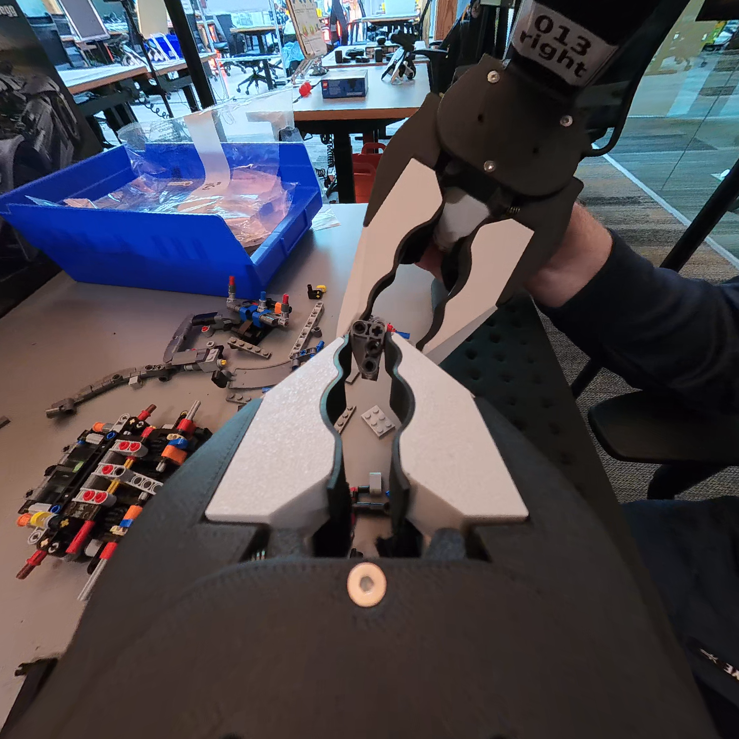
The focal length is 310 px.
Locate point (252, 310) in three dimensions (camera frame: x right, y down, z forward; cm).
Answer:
(-11.8, -5.9, 31.2)

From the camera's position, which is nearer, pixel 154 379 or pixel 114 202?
pixel 154 379

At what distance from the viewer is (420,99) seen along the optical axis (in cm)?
128.9

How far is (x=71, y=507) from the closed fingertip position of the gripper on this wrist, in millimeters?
201

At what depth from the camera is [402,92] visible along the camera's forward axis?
1388mm

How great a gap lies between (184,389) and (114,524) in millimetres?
122

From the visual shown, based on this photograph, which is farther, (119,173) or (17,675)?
(119,173)

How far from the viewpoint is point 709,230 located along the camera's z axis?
433mm

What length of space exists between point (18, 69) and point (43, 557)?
0.549 metres

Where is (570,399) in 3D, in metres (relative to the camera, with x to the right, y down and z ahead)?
(0.149, 0.022, 0.230)

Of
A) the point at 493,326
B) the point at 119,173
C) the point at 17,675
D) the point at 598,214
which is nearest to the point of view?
the point at 17,675

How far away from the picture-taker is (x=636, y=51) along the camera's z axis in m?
1.300

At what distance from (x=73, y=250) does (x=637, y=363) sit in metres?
0.601

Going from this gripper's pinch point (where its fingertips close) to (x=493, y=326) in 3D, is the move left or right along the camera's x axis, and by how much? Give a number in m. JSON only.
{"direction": "right", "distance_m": 0.113}

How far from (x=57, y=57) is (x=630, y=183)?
18.308ft

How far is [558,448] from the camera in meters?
0.205

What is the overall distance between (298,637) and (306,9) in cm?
228.7

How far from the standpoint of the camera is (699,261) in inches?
61.57

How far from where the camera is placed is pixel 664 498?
0.468 m

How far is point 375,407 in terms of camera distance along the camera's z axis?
251 mm

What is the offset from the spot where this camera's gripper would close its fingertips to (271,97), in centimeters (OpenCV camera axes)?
(-12.0, -31.8, 22.9)

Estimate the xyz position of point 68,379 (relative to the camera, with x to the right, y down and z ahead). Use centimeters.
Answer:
(-28.5, 1.0, 29.4)

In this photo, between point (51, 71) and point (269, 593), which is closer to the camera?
point (269, 593)

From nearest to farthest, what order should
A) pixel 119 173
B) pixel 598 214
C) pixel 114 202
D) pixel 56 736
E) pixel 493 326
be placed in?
pixel 56 736 → pixel 493 326 → pixel 114 202 → pixel 119 173 → pixel 598 214

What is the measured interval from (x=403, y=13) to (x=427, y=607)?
6862 mm

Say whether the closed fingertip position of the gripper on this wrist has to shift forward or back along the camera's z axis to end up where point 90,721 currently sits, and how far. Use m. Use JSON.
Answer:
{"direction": "back", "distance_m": 0.114}

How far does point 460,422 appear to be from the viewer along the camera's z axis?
8.5 centimetres
